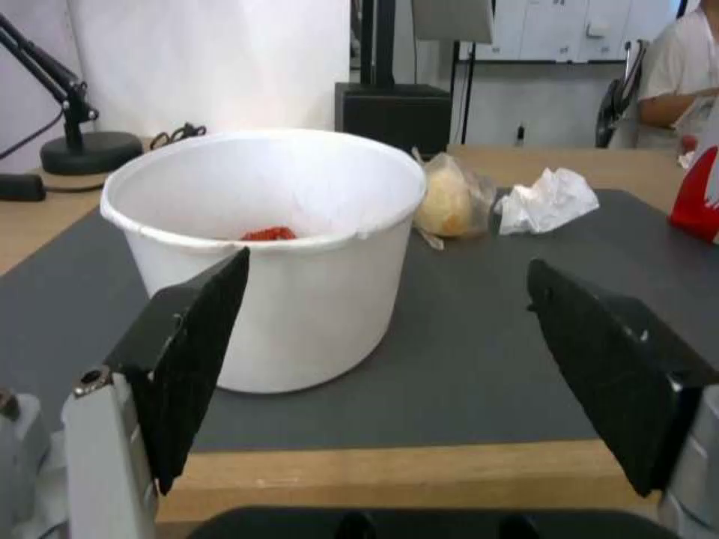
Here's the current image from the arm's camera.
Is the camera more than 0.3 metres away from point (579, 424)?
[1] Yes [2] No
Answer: [2] No
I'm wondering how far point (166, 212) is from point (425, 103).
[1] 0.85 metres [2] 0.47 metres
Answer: [2] 0.47 metres
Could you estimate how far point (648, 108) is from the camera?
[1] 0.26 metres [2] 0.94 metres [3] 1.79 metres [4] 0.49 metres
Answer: [3] 1.79 metres
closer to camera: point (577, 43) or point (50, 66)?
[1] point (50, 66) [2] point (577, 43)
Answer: [1] point (50, 66)
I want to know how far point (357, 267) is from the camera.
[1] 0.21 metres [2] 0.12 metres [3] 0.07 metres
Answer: [1] 0.21 metres
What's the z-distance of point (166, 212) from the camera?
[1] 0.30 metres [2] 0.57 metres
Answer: [1] 0.30 metres
